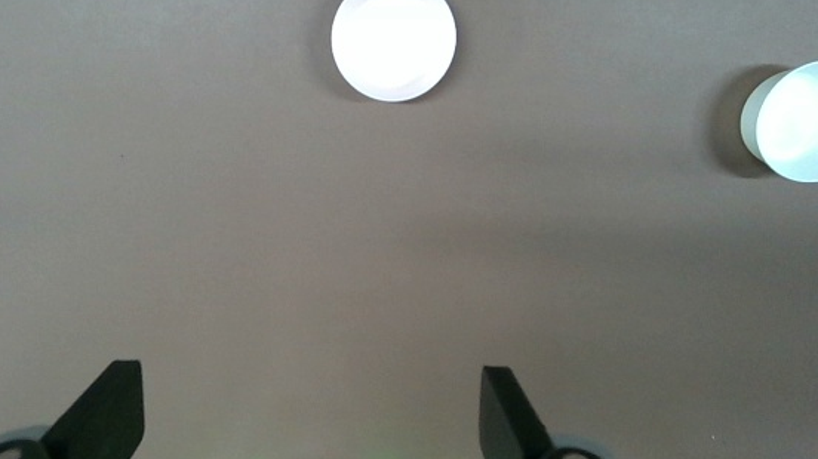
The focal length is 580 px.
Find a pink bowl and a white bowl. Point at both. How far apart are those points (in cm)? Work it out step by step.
Pink bowl: at (394, 37), depth ≈ 58.7 cm
White bowl: at (787, 120), depth ≈ 57.7 cm
Offset across the image ≈ 40.7 cm
Depth offset = 58.7 - 57.7 = 1.0 cm
Total distance = √(offset across the image² + depth offset²) = √(40.7² + 1.0²) = 40.7 cm
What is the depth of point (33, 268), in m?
0.67
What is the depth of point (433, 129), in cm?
61.4
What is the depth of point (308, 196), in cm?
63.4
